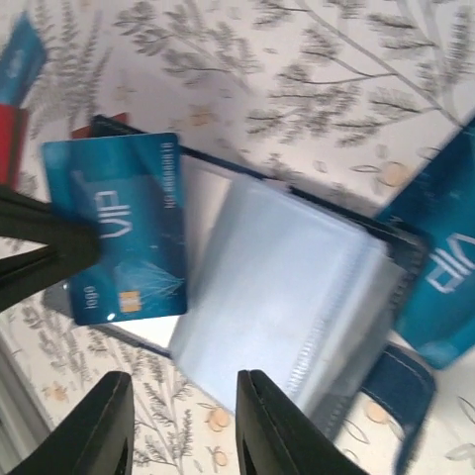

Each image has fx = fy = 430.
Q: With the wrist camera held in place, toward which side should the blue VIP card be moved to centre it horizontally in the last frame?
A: right
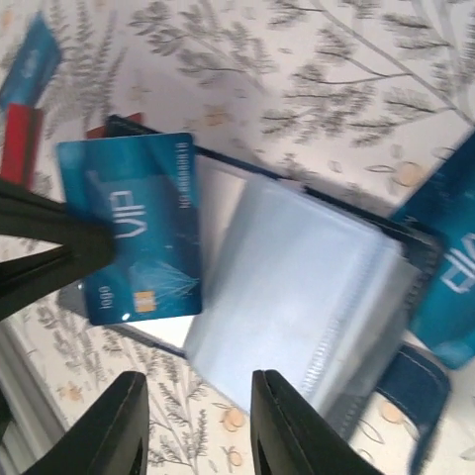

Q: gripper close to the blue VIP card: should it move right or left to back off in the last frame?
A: right
